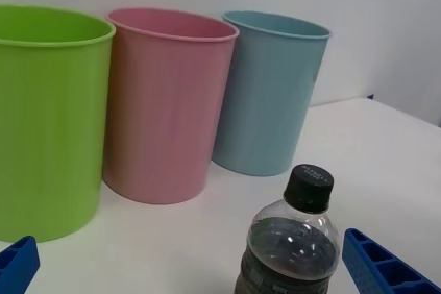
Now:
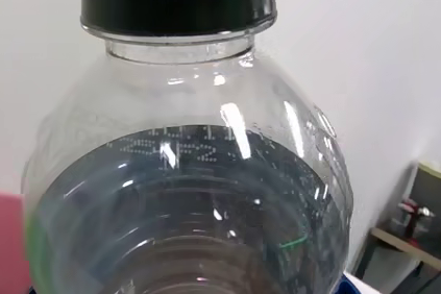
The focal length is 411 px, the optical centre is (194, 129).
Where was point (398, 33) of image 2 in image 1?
out of view
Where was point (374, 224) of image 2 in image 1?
out of view
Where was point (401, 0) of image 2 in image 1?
out of view
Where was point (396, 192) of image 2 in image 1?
out of view
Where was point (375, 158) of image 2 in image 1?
out of view
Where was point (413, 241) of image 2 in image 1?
out of view
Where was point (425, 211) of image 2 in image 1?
out of view
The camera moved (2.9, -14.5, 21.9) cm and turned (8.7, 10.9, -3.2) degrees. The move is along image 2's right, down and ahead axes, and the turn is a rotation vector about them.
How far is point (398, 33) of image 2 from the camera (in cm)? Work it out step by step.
In image 1: out of view, so can't triangulate
Depth ~ 83.8 cm
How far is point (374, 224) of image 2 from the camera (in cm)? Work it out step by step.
In image 1: out of view, so can't triangulate
Depth ~ 135.7 cm
